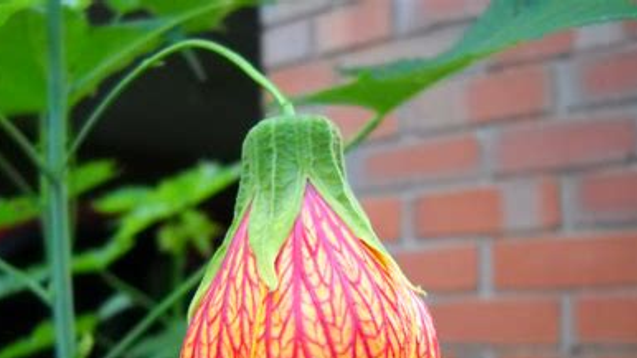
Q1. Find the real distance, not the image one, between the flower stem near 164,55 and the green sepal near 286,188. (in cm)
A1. About 2.7 cm

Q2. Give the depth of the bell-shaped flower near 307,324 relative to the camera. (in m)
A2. About 0.190 m

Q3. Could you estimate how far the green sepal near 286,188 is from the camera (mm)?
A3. About 215 mm

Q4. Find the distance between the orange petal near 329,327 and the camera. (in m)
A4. About 0.190 m

